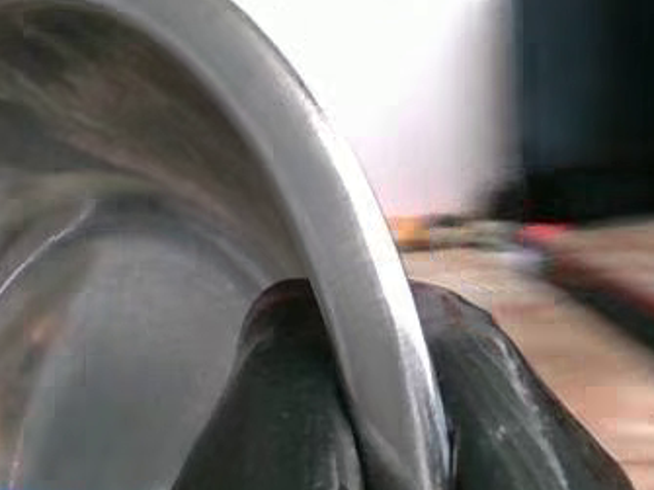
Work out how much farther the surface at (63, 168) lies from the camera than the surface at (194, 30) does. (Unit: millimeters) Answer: about 59 millimetres
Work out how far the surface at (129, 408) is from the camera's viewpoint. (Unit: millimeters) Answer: about 137 millimetres
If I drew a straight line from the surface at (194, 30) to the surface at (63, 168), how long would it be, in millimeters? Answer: about 69 millimetres
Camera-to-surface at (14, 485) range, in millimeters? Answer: about 154 millimetres
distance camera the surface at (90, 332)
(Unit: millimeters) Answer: about 145 millimetres
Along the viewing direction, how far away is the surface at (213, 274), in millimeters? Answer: about 128 millimetres
